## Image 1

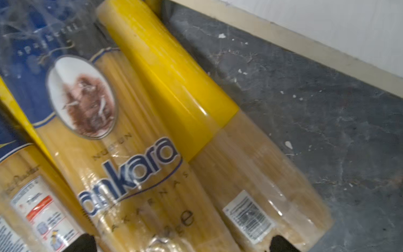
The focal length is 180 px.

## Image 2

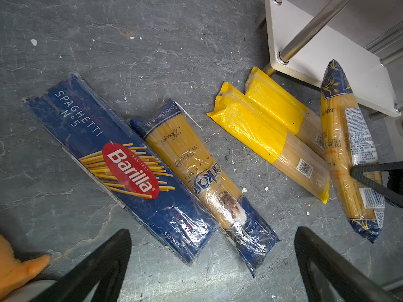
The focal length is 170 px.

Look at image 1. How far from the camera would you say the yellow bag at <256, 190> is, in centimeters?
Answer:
Around 14.9 cm.
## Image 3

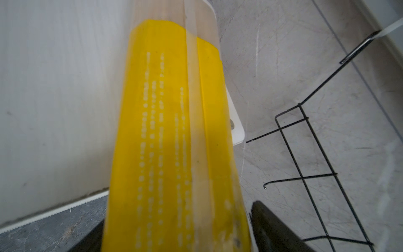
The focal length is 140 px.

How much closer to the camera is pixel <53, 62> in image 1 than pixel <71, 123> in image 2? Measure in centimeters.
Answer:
9.5 cm.
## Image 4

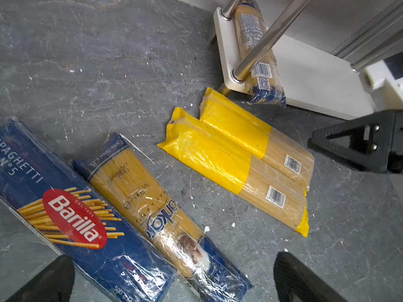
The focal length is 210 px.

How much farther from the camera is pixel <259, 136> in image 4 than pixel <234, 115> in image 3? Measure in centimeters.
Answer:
27.5 cm.
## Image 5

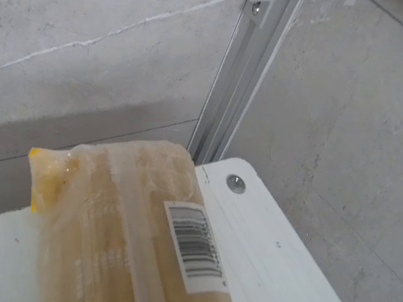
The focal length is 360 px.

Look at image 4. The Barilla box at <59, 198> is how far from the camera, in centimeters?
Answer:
Around 20.8 cm.
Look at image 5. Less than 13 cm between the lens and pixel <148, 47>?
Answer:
Nope.
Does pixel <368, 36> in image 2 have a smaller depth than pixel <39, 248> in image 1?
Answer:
Nope.
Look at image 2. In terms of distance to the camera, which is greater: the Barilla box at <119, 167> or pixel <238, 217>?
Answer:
Pixel <238, 217>.
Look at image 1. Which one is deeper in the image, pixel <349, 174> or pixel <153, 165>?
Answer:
Pixel <349, 174>.
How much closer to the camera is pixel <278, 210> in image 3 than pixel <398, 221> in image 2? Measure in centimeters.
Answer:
18.0 cm.
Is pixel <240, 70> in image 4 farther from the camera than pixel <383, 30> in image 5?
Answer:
Yep.
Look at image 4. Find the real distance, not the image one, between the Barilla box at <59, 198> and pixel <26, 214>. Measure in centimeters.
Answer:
Around 3.4 cm.
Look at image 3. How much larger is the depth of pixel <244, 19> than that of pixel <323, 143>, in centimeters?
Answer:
Around 5.9 cm.
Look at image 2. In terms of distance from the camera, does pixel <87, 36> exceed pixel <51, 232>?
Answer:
Yep.
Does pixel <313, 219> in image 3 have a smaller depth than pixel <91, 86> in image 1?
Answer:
Nope.
